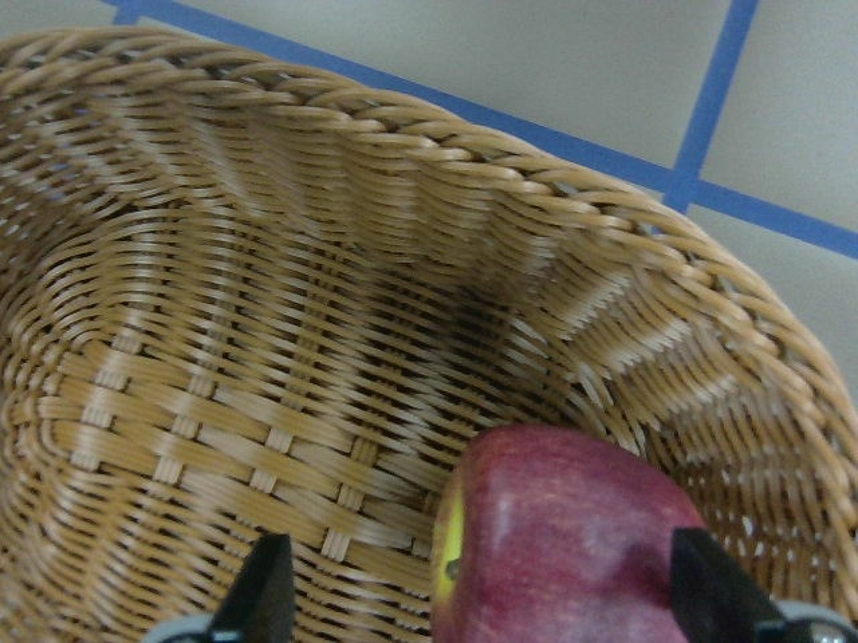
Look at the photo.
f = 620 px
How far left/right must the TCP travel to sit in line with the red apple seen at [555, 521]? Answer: 20 millimeters to the right.
